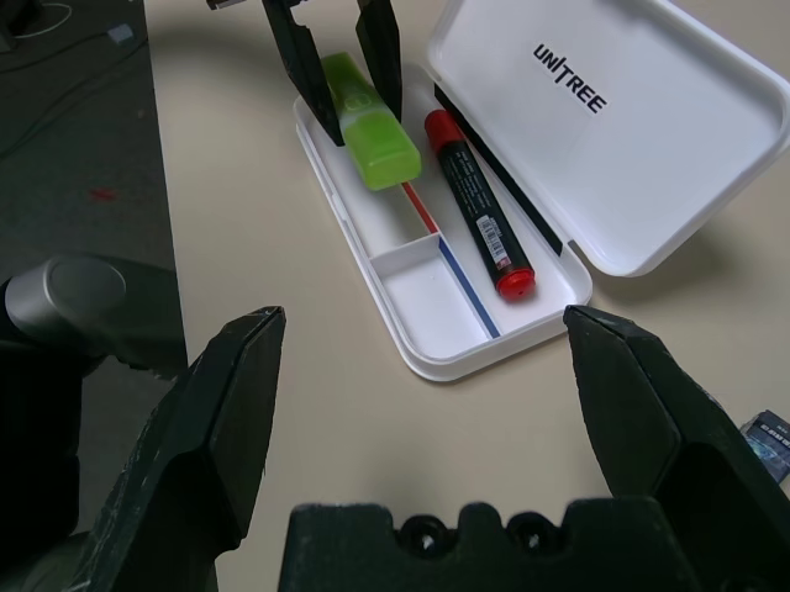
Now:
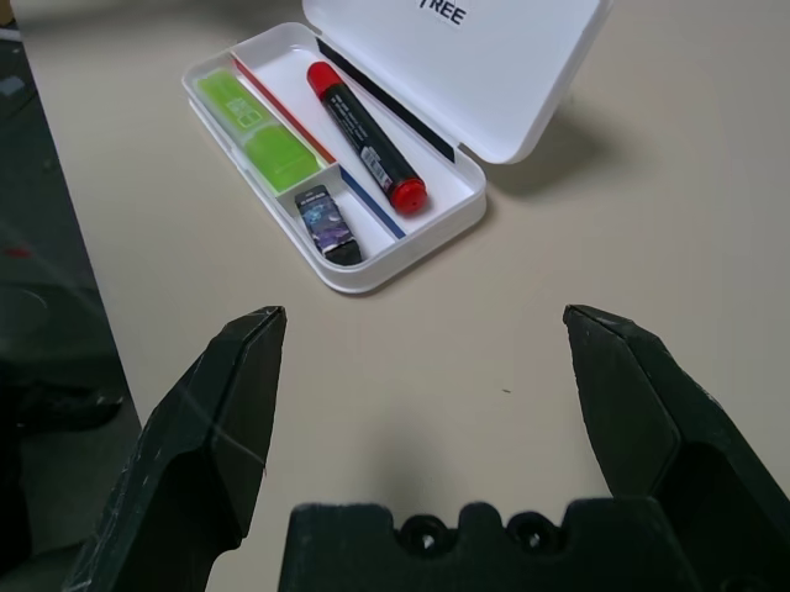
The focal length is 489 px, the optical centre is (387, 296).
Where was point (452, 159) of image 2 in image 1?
[559, 253]
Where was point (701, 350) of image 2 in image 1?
out of view
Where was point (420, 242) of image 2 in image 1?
[514, 341]
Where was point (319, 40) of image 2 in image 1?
[437, 88]
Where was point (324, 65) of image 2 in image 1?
[445, 116]
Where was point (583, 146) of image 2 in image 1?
[704, 260]
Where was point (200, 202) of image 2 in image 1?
[294, 243]
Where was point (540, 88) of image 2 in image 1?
[679, 210]
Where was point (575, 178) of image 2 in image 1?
[690, 297]
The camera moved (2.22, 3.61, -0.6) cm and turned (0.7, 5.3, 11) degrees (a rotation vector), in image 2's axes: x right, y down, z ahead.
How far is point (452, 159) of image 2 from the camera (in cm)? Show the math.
Same point in image 1: (559, 253)
Lens distortion: small
Corrected for the turn = (559, 253) rotated by (-0.7, -5.3, -11) degrees = (499, 233)
Shift in y = 233 − 159 = 74 px
Pixels from centre = 233 − 296 = -63 px
Depth = (focal length × move down − pixels from centre × move ahead) ÷ shift = (489 × 3.61 − (-63) × (-0.6)) ÷ 74 = (1765.29 − 37.8) ÷ 74 = 1727.49 ÷ 74 = 23.3 cm
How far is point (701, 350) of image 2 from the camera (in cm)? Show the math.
Same point in image 1: out of view, so can't triangulate
Estimated depth ≈ 17.9 cm
